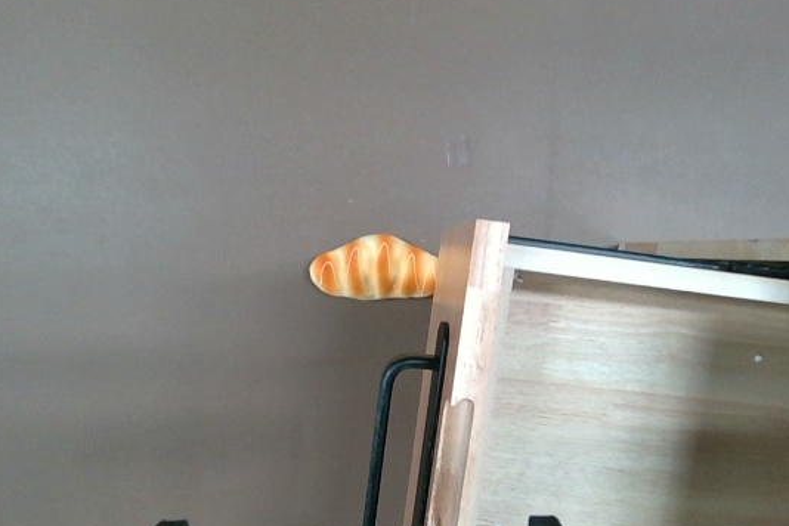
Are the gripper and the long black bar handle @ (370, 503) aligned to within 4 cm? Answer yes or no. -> no
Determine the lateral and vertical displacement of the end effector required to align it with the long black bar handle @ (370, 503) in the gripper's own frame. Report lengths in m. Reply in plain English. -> In the gripper's own frame, pointing the fingers straight at the long black bar handle @ (370, 503) calls for a shift of 0.003 m to the left and 0.083 m down.
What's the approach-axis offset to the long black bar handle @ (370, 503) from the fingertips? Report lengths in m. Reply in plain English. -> Only counting the approach direction, the long black bar handle @ (370, 503) is forward of the fingertip plane by 0.158 m.
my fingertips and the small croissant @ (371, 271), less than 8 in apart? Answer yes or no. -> no
